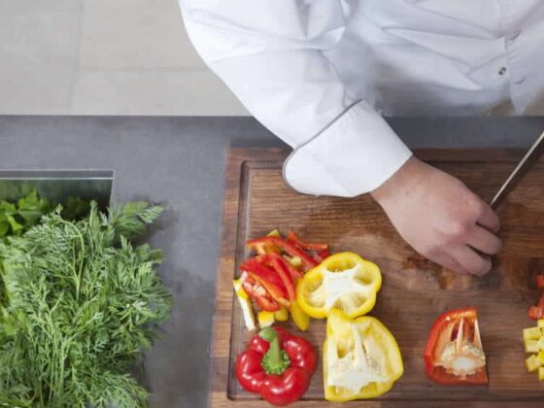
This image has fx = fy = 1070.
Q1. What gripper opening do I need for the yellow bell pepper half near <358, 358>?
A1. Looks like 8.4 cm.

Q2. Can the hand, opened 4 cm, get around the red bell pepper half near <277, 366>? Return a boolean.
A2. False

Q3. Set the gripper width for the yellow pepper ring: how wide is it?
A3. About 9.4 cm across.

